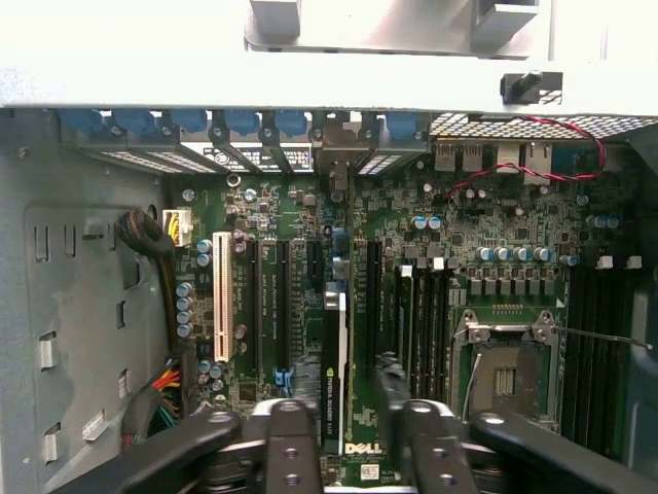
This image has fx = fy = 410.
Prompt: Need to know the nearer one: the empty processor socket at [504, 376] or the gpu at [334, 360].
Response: The gpu is nearer the lens.

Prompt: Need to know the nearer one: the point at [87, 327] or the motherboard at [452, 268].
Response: The point at [87, 327] is nearer the lens.

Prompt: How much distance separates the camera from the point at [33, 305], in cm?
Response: Roughly 15.1 cm from the viewpoint.

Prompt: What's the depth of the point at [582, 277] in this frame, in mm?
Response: It's about 281 mm away.

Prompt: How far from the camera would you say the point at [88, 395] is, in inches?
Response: 7.4 in, roughly.

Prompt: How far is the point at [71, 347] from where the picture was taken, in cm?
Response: 17.5 cm.

